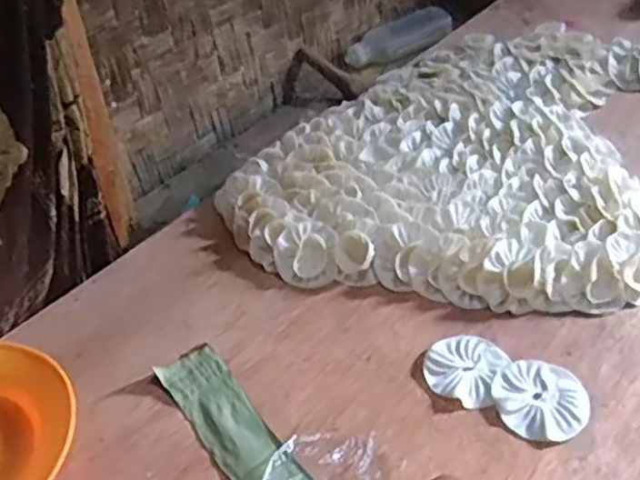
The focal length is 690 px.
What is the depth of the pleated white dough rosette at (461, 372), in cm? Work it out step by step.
Edge pixels: (425, 353), (493, 381)
Real size: about 6.9 cm
Size in pixels = sqrt((493 - 425)^2 + (381 - 353)^2) = 74 px
Distance = focal length * real size / size in pixels = 690 * 6.9 / 74 = 64.3 cm
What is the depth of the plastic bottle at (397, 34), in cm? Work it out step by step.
Edge pixels: (344, 60), (451, 17)
Real size: about 21.1 cm
Size in pixels = sqrt((451 - 344)^2 + (60 - 17)^2) = 115 px
Distance = focal length * real size / size in pixels = 690 * 21.1 / 115 = 126.6 cm
